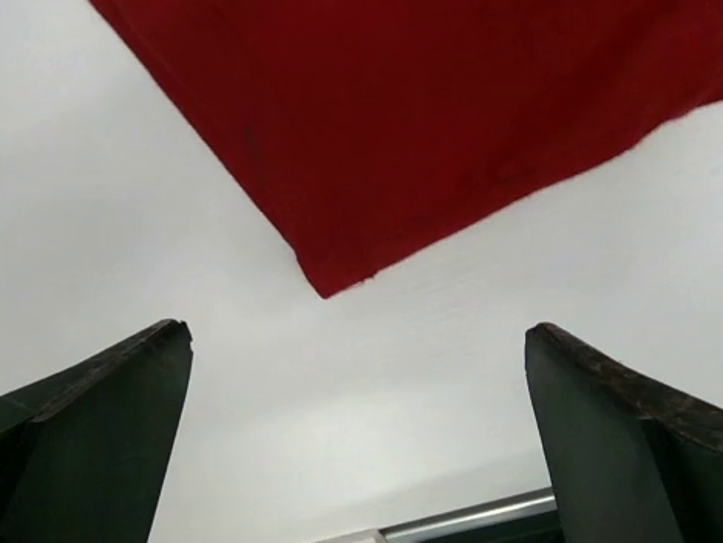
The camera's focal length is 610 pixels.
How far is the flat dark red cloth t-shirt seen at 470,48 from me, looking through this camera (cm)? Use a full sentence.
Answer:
Relative to the camera, the flat dark red cloth t-shirt seen at 470,48 sits at a depth of 19.2cm.
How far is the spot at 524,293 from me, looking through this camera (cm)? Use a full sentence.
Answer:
Relative to the camera, the spot at 524,293 sits at a depth of 24.0cm.
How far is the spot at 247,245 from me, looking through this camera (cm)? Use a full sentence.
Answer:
Relative to the camera, the spot at 247,245 sits at a depth of 24.4cm.
